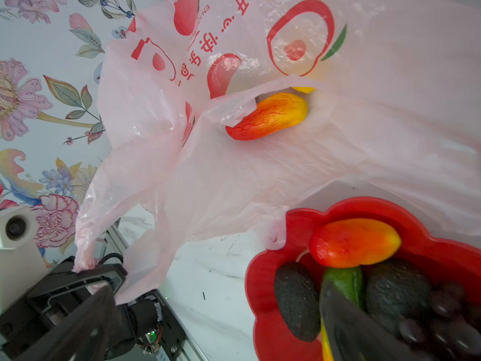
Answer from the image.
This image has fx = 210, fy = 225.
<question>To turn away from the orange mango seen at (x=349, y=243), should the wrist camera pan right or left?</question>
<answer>left</answer>
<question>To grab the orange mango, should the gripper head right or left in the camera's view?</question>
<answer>right</answer>
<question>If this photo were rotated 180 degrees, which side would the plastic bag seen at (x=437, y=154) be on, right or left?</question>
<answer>left</answer>
